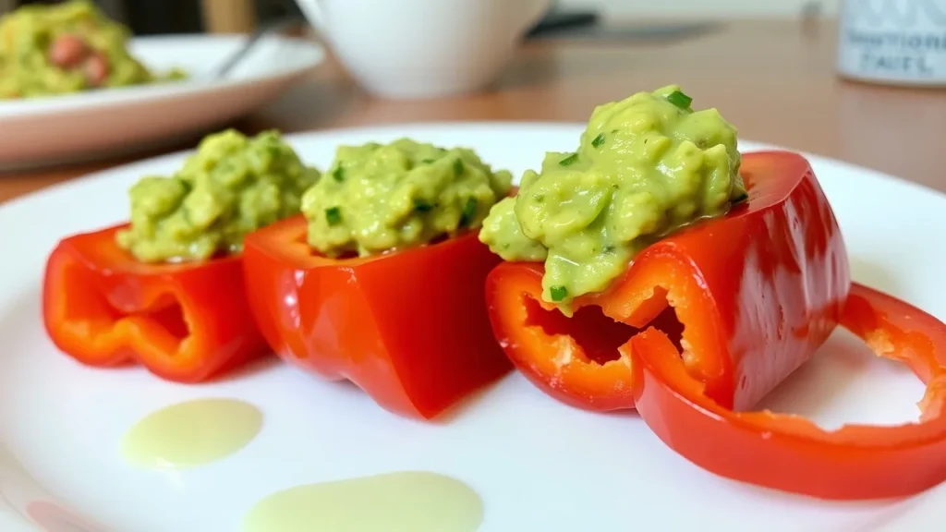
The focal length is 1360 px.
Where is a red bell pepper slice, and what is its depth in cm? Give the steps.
Location: (697, 294)
Opposite edges: (515, 362), (842, 248)
Span in the image = √((842 − 515)² + (362 − 248)²) = 346 px
Real span ≈ 7.1 cm
Depth = focal length × real span ÷ span in the image = 1360 × 7.1 ÷ 346 = 27.9 cm
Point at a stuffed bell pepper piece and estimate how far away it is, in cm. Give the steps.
Location: (665, 257)
Opposite edges: (489, 276), (841, 248)
Span in the image = √((841 − 489)² + (276 − 248)²) = 353 px
Real span ≈ 7.1 cm
Depth = focal length × real span ÷ span in the image = 1360 × 7.1 ÷ 353 = 27.4 cm
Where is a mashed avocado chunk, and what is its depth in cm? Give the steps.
Location: (618, 191)
Opposite edges: (506, 259), (727, 123)
Span in the image = √((727 − 506)² + (259 − 123)²) = 259 px
Real span ≈ 5.2 cm
Depth = focal length × real span ÷ span in the image = 1360 × 5.2 ÷ 259 = 27.3 cm
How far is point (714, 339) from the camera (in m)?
0.263
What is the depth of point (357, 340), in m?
0.301
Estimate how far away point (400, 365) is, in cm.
29.8
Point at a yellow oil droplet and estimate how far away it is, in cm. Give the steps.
Location: (192, 433)
Opposite edges: (122, 450), (262, 417)
Span in the image = √((262 − 122)² + (450 − 417)²) = 144 px
Real span ≈ 3.2 cm
Depth = focal length × real span ÷ span in the image = 1360 × 3.2 ÷ 144 = 30.2 cm
